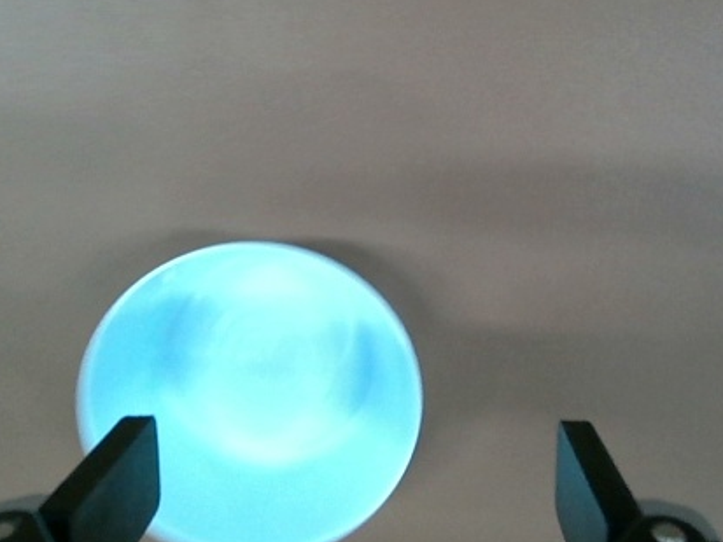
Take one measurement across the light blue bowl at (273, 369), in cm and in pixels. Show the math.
Physical size ≈ 12.1 cm
Opposite edges: (153, 271), (355, 526)
Size in pixels = √((355 - 153)² + (526 - 271)²) = 325 px
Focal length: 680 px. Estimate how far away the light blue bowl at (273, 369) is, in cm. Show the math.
Depth = focal length · physical size / size in pixels = 680 · 12.1 / 325 = 25.3 cm
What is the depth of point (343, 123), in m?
0.273
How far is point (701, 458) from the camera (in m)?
0.301
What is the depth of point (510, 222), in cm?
28.2
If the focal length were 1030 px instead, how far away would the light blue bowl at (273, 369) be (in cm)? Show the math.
Depth = focal length · physical size / size in pixels = 1030 · 12.1 / 325 = 38.3 cm
